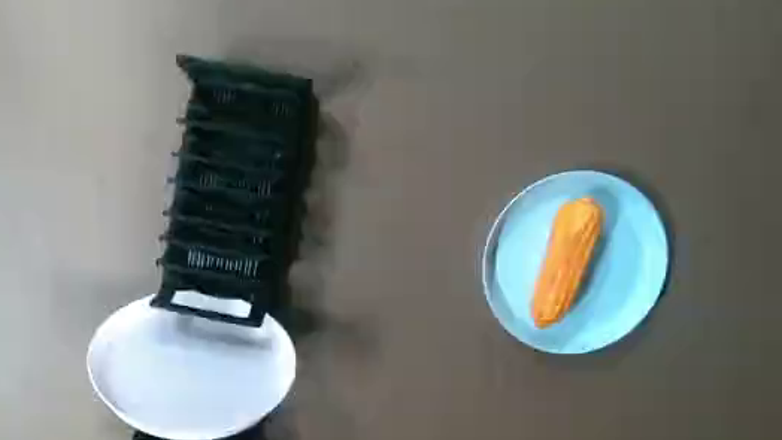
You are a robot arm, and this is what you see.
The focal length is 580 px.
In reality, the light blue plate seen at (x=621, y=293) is 0.18 metres wide.
